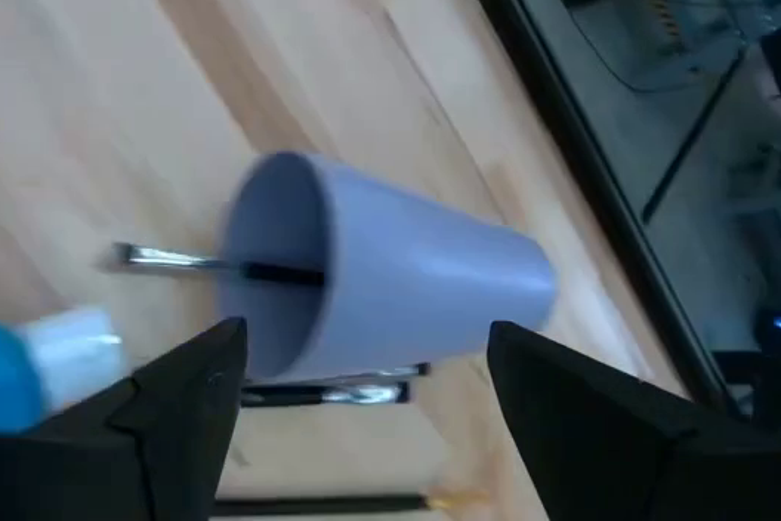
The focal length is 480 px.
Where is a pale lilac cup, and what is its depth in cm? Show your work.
Position in the image: (434, 271)
Edge pixels: (375, 180), (394, 366)
Apparent size = √((394 − 375)² + (366 − 180)²) = 187 px
Actual size ≈ 6.1 cm
Distance from the camera = focal length × actual size / apparent size = 480 × 6.1 / 187 = 15.7 cm
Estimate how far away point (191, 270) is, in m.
0.18
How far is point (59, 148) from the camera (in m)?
0.17
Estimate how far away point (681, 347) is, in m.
0.38
